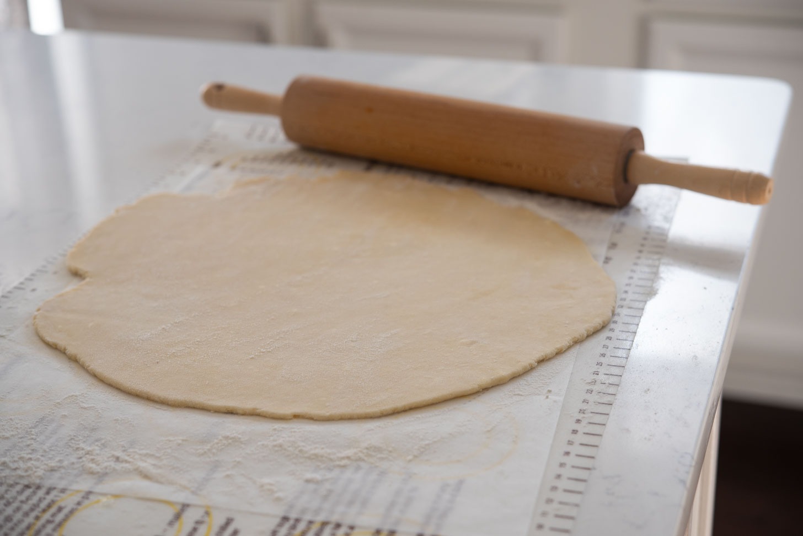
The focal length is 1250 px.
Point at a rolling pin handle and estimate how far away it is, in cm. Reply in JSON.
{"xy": [700, 178], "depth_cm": 88.2}
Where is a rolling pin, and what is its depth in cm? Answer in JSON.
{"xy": [478, 140], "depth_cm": 93.5}
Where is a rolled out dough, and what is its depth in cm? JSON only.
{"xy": [324, 296], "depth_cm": 80.1}
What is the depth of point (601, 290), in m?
0.798
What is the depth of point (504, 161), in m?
0.926
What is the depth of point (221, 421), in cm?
70.5
